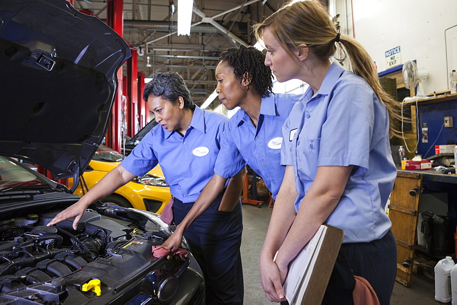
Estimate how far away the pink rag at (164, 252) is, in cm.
151.5
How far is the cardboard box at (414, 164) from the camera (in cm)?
328.1
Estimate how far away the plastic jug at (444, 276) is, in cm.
259.8
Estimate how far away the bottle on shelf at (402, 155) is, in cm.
393.9
